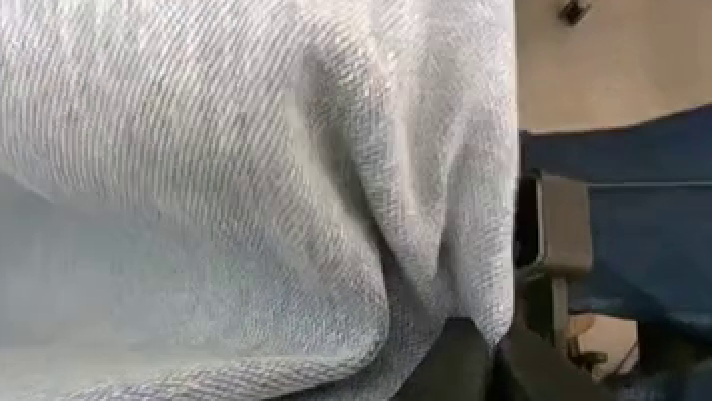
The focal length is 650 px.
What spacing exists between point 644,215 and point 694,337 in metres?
0.12

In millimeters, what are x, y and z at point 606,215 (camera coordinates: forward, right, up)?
(507, 201, -12)

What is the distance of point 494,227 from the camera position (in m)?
0.10

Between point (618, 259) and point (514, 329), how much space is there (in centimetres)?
45.2

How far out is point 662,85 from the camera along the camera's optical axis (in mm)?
1574

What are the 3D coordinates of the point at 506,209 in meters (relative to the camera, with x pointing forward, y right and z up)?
(0.106, 0.025, -0.002)

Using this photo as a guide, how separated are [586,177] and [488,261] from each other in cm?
44.7

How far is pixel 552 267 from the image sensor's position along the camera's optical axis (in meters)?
0.27

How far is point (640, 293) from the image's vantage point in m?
0.51

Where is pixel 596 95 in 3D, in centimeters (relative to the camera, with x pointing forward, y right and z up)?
(150.4, 56.7, 24.7)

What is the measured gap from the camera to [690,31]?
5.487 feet

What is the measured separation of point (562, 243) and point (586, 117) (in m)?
1.29

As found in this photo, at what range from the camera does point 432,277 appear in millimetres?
108

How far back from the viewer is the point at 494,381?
84 millimetres

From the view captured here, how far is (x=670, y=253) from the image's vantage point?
49.7 centimetres

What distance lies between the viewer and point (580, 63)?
152.4 centimetres
